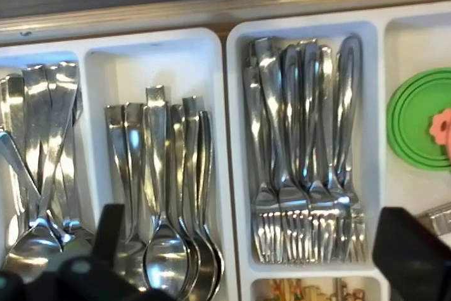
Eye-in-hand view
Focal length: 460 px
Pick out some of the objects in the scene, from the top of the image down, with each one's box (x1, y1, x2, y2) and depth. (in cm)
- silver metal fork: [334, 34, 366, 262]; 40.2 cm
- silver metal fork: [302, 42, 337, 263]; 41.9 cm
- silver metal fork: [243, 44, 283, 264]; 42.5 cm
- silver metal spoon: [144, 87, 189, 297]; 44.3 cm
- silver metal spoon: [124, 103, 148, 290]; 44.4 cm
- silver metal spoon: [194, 112, 224, 300]; 43.3 cm

